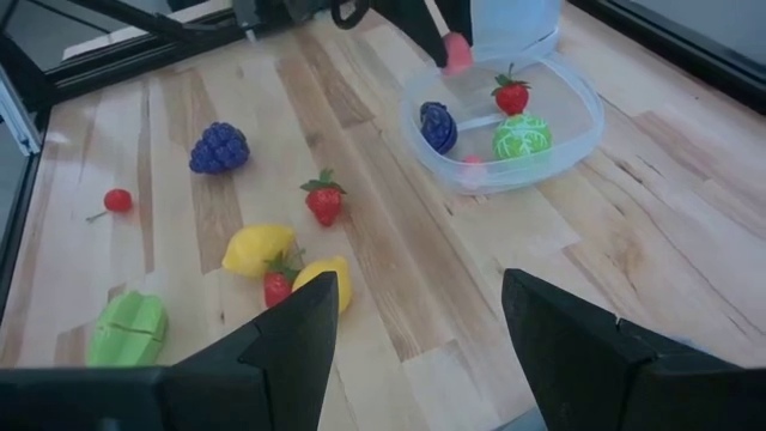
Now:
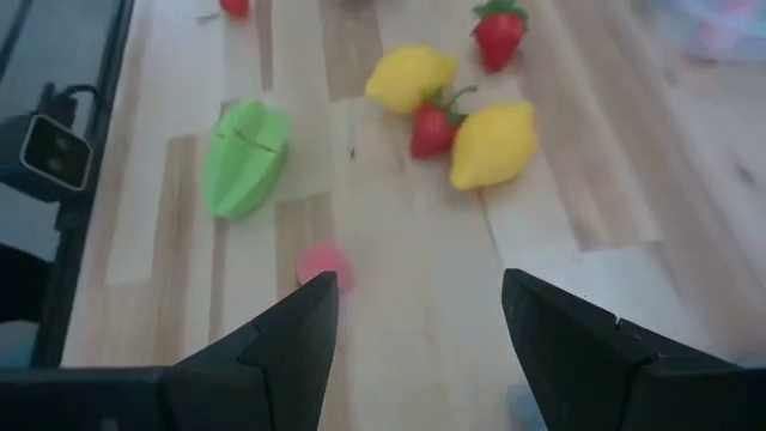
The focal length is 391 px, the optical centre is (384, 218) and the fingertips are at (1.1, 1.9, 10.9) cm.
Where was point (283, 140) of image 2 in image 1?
[159, 319]
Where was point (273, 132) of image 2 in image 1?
[148, 315]
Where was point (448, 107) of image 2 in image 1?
[289, 265]
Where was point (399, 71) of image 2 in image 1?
[247, 246]
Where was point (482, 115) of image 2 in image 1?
[309, 270]
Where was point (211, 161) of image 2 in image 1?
[94, 350]
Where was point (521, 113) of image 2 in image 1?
[337, 264]
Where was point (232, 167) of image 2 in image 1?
[111, 354]
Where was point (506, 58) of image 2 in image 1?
[332, 218]
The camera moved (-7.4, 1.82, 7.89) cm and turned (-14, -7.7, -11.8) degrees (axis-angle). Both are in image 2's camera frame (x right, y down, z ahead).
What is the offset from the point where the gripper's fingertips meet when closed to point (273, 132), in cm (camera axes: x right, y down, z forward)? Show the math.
In image 1: (148, 315)
Lens distortion: small
With the camera's turn undone = (148, 315) rotated by (14, 7.7, 11.8) degrees = (213, 174)
Disparity in x = 213 - 273 = -60 px
Pixels from centre = 213 - 384 = -171 px
Depth = (focal length · move right - pixels from centre · move ahead) / disparity = (391 · (-7.4) - (-171) · 7.89) / (-60) = (-2893.4 - (-1349.19)) / (-60) = -1544.21 / (-60) = 25.7 cm
Right of the camera = (x - centre x) · depth / focal length = (273 - 384) · 25.7 / 391 = -7.3 cm
Down from the camera = (y - centre y) · depth / focal length = (132 - 218) · 25.7 / 391 = -5.7 cm
Offset = (right, down, depth) - fingertips = (-7.3, -5.7, 25.7) - (1.1, 1.9, 10.9) = (-8.4, -7.6, 14.8) cm
Would the fingertips close on that exact spot? no
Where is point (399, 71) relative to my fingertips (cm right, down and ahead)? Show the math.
In image 1: (247, 246)
Lens distortion: small
With the camera's turn undone = (247, 246) rotated by (14, 7.7, 11.8) degrees = (308, 128)
Disparity in x = 308 - 399 = -91 px
Pixels from centre = 308 - 384 = -76 px
Depth = (focal length · move right - pixels from centre · move ahead) / disparity = (391 · (-7.4) - (-76) · 7.89) / (-91) = (-2893.4 - (-599.64)) / (-91) = -2293.76 / (-91) = 25.2 cm
Right of the camera = (x - centre x) · depth / focal length = (399 - 384) · 25.2 / 391 = 1.0 cm
Down from the camera = (y - centre y) · depth / focal length = (71 - 218) · 25.2 / 391 = -9.5 cm
Offset = (right, down, depth) - fingertips = (1.0, -9.5, 25.2) - (1.1, 1.9, 10.9) = (-0.1, -11.4, 14.3) cm
Would the fingertips close on that exact spot? no
